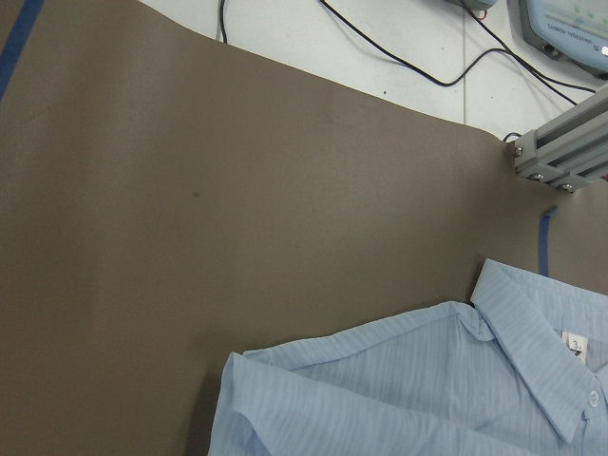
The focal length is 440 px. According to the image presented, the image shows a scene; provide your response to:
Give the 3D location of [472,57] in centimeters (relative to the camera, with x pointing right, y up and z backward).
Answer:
(21.5, 22.1, -56.4)

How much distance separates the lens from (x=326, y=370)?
0.267 meters

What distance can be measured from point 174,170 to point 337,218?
110mm

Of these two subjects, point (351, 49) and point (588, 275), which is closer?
point (588, 275)

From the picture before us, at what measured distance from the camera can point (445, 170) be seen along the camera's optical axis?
0.347m

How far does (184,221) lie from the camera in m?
0.263

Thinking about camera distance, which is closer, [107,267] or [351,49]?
[107,267]

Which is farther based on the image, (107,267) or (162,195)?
(162,195)

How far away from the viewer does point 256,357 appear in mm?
254

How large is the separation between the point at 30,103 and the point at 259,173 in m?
0.137

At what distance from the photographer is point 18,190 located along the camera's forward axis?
23.6 cm

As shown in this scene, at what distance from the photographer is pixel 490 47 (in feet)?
1.914

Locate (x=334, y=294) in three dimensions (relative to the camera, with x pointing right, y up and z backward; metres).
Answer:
(0.020, -0.041, -0.284)

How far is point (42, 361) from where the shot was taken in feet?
0.713

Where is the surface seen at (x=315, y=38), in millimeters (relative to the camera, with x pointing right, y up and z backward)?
(12, 209, -479)

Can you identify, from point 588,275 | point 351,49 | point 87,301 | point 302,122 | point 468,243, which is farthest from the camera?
point 351,49

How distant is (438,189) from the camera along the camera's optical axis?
1.112 feet

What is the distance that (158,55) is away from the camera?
0.289 meters

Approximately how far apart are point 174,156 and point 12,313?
0.121 metres

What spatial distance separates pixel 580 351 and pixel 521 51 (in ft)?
1.434

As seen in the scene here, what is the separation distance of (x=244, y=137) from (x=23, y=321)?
0.165m

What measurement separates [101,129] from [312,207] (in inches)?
5.41

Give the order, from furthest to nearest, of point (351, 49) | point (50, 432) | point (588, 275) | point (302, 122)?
1. point (351, 49)
2. point (588, 275)
3. point (302, 122)
4. point (50, 432)
